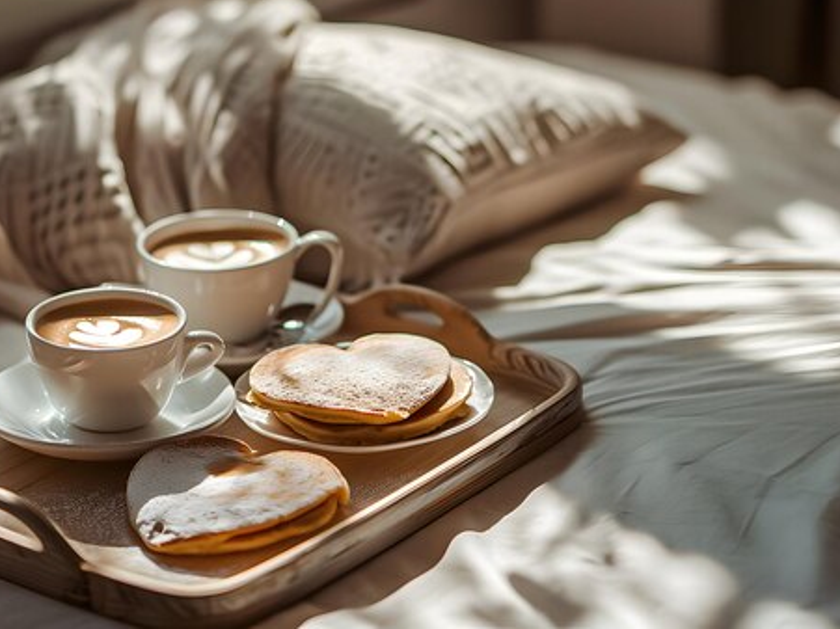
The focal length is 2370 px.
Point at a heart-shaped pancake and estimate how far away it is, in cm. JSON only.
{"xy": [230, 495], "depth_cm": 134.1}
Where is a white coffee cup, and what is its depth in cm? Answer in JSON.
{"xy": [233, 283], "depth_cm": 153.6}
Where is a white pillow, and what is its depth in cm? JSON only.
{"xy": [442, 144], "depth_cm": 175.0}
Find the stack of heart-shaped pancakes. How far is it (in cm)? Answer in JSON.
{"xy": [362, 389], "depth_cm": 143.2}
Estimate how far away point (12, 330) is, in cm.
167.6
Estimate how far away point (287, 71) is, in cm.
184.0
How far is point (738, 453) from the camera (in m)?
1.431
